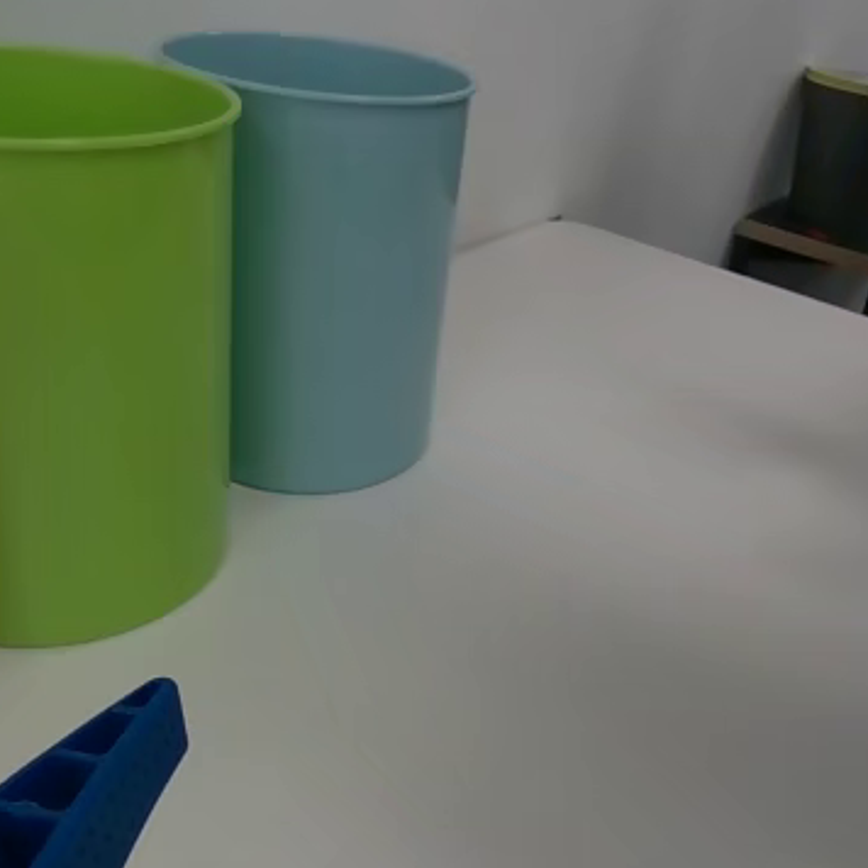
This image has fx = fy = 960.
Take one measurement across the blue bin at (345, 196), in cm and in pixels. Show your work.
Real span: about 26.3 cm
Opposite edges: (318, 40), (318, 491)
Apparent span = 491 - 40 = 451 px
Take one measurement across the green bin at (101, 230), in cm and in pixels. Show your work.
Real span: about 26.1 cm
Opposite edges: (103, 57), (103, 635)
Apparent span = 635 - 57 = 578 px
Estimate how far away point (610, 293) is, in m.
0.881
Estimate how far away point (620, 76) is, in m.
1.072
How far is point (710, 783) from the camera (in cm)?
40.1
